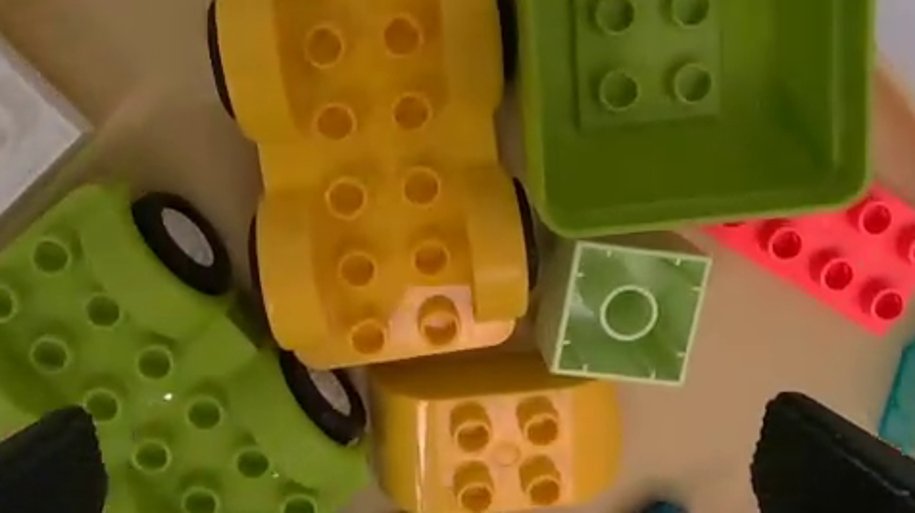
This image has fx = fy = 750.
<question>Which half of the photo could be discarded by mistake without losing the light green block at <621, 306>, right or left?</question>
<answer>left</answer>
<question>Scanning the image right to left, which of the light green block at <621, 306> or the yellow block at <356, 29> would the arm reach last?</question>
<answer>the yellow block</answer>
<question>If you slide a card upward over the picture from the bottom, which of the yellow block at <356, 29> or the light green block at <621, 306> disappears sooner?</question>
<answer>the light green block</answer>
